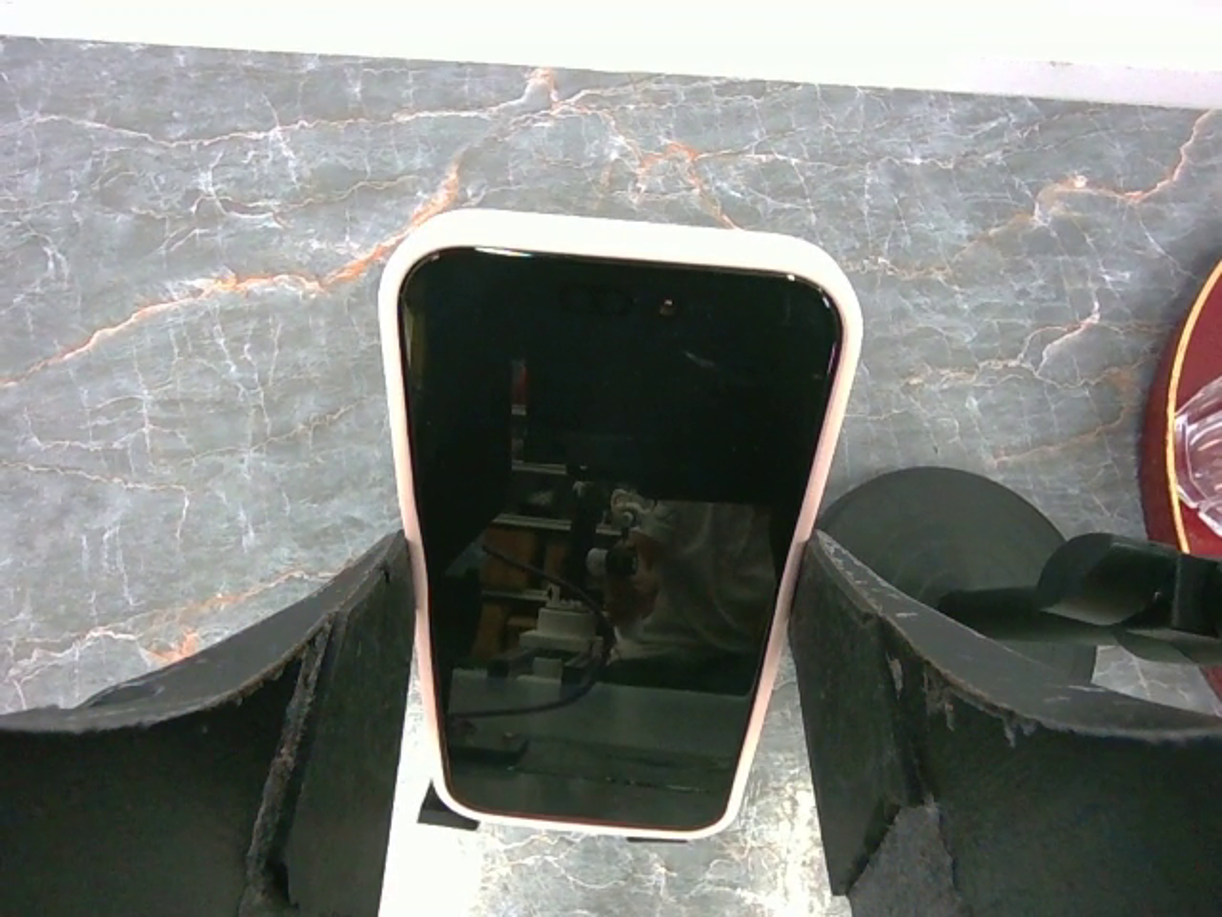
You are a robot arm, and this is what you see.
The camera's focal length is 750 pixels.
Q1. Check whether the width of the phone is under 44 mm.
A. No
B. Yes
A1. A

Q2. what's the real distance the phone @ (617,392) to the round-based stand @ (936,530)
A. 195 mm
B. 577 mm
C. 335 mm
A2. A

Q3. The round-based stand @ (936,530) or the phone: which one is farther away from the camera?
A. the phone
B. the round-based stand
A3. B

